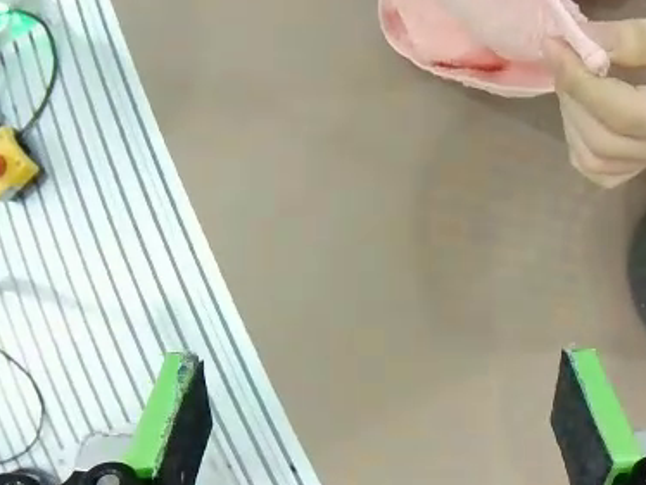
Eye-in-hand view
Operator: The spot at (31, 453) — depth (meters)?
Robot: About 0.812 m from the camera.
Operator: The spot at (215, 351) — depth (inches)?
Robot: Around 30.8 in.
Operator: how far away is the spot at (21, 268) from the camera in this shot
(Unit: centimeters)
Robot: Its depth is about 83.0 cm.
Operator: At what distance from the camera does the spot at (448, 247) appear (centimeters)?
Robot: Its depth is about 61.5 cm.
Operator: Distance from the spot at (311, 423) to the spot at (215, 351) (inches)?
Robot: Straight line: 8.2 in.
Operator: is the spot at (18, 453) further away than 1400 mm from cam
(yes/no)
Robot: no
